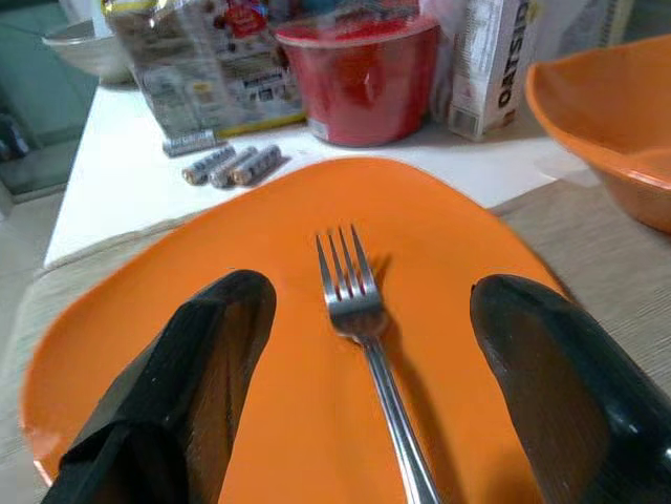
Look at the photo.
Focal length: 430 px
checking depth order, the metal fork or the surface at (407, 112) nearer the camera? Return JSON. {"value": "metal fork"}
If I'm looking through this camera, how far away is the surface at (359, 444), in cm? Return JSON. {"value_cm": 14.5}
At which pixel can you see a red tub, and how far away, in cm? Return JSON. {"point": [361, 74], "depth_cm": 28.8}
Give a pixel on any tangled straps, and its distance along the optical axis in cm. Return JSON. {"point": null, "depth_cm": null}
